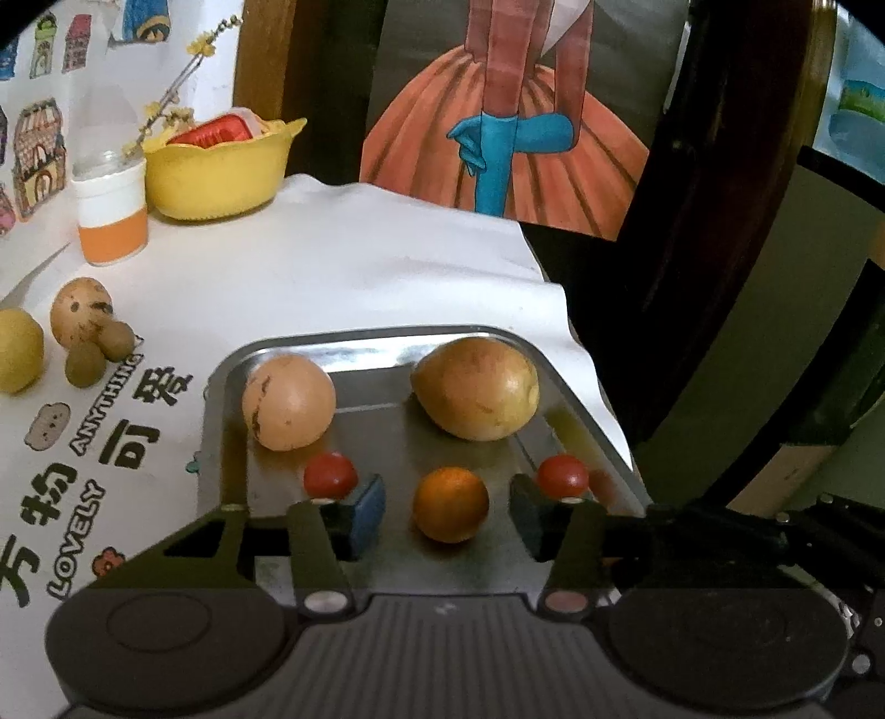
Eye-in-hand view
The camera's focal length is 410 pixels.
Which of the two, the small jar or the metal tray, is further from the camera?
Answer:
The small jar.
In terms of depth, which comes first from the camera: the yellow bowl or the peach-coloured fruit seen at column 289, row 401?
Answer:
The peach-coloured fruit.
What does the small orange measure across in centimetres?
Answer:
3.2 cm.
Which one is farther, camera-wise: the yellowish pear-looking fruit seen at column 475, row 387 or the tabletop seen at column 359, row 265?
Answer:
The tabletop.
